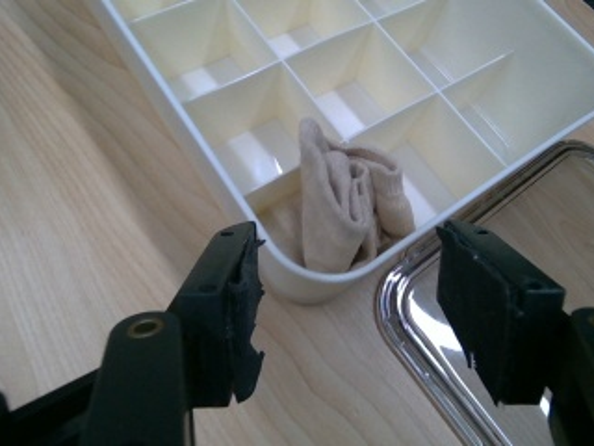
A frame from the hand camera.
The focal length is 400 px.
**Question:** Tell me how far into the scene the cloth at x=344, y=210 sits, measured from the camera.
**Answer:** about 166 mm

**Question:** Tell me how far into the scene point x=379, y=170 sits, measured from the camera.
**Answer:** about 177 mm

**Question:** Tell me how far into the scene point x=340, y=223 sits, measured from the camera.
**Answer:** about 164 mm

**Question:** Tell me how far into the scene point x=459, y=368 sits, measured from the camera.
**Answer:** about 205 mm

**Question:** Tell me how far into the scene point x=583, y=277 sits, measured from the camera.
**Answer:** about 233 mm

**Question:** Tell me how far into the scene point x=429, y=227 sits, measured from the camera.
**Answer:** about 152 mm

